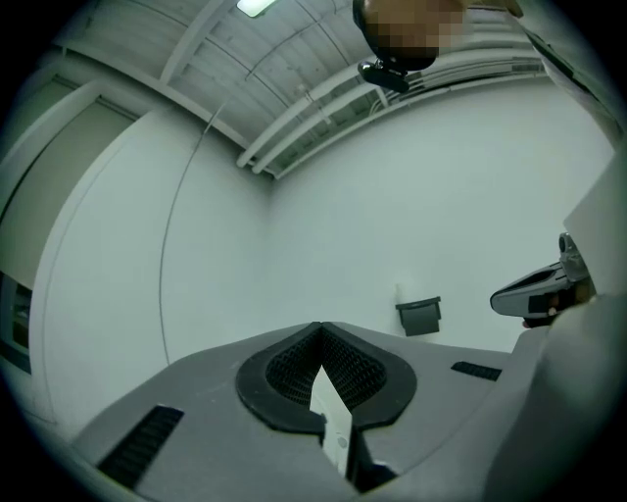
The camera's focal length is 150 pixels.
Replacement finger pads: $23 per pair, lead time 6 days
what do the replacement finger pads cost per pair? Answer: $23 per pair
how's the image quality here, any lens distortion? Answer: It's a bit soft with strong fisheye distortion and dark corners.
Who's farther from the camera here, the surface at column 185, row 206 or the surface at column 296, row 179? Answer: surface at column 296, row 179
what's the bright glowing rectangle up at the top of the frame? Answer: a ceiling light
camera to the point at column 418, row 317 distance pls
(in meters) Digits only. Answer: 0.464
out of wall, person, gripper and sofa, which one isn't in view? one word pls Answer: Sofa
